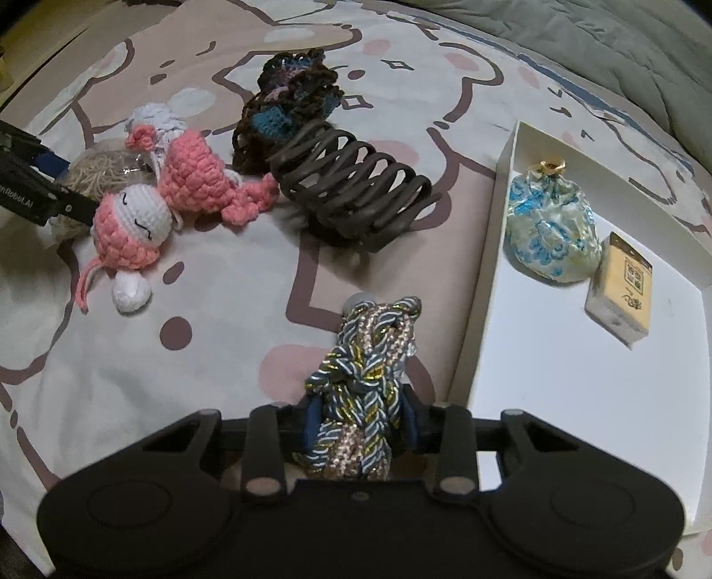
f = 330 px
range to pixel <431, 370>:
181 mm.
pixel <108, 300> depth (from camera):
171 mm.
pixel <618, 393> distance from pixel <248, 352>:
254 mm.
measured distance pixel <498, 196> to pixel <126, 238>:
243 mm.
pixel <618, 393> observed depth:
185 mm.
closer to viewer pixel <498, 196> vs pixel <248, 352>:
Pixel <248, 352>.
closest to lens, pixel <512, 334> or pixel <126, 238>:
Pixel <126, 238>.
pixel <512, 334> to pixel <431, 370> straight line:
60 mm.
